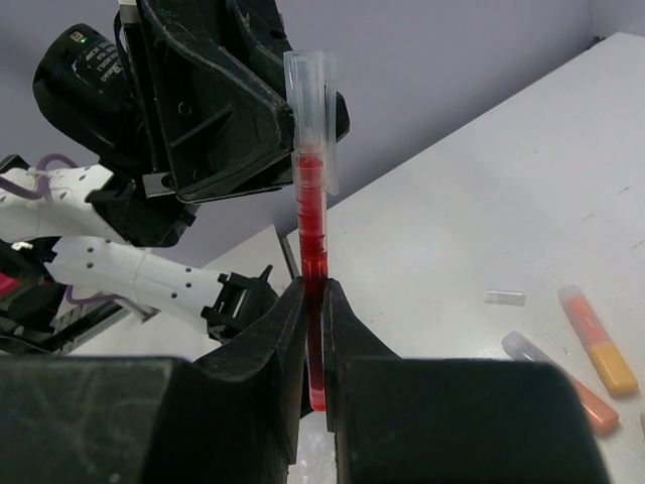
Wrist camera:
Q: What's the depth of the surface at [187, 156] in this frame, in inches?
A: 6.7 inches.
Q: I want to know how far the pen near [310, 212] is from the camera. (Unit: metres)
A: Roughly 0.132 metres.
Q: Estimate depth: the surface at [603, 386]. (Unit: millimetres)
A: Looks like 362 millimetres.
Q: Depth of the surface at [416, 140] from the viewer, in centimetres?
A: Looks like 75.8 centimetres.
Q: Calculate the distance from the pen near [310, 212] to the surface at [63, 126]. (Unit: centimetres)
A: Roughly 21.3 centimetres in a straight line.
